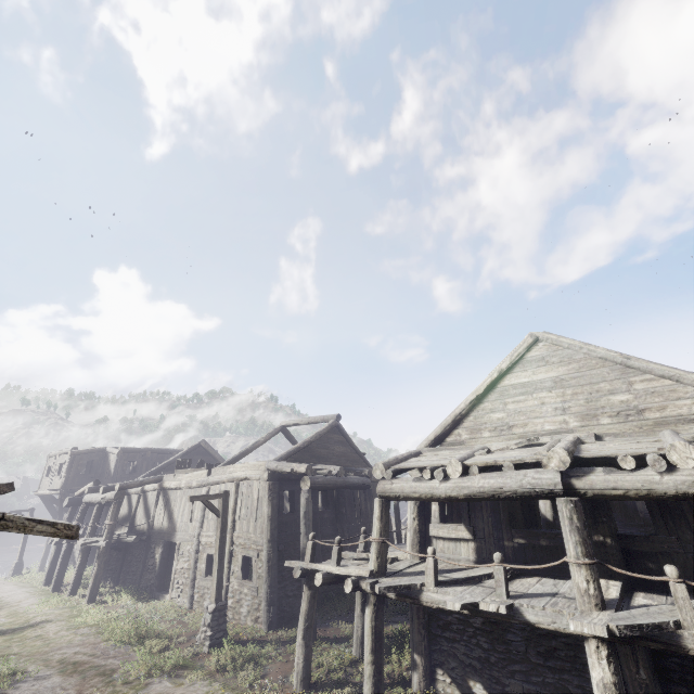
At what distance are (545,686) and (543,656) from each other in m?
0.53

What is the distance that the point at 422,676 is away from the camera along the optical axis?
29.3 ft

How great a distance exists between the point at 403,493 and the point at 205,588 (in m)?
11.9

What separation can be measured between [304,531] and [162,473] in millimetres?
14965

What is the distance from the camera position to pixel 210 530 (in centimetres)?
1628

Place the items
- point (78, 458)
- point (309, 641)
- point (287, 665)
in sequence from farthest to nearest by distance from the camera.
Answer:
point (78, 458), point (287, 665), point (309, 641)

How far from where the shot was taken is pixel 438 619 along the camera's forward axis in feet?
30.5

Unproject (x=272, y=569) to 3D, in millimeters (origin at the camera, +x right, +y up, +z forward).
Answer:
(-2868, -8604, 13398)

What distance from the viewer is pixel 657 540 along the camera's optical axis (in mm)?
7219

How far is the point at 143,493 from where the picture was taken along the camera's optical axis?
2117 cm

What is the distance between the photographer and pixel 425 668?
8.99 m

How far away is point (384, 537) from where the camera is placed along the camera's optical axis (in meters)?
8.95

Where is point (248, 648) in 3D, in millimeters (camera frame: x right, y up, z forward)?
(-3058, -9410, 10812)

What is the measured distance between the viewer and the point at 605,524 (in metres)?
7.57

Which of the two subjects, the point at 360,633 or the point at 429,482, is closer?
the point at 429,482

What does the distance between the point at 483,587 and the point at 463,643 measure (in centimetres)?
268

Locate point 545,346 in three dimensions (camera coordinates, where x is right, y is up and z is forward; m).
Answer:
(5.73, 0.02, 9.99)

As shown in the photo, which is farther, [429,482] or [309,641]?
[309,641]

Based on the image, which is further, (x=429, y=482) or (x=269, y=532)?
(x=269, y=532)

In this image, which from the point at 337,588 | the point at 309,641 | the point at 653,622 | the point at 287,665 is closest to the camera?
the point at 653,622

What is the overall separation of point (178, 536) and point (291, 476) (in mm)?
7075

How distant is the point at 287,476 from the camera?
15898mm

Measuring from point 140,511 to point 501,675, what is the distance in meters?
20.4
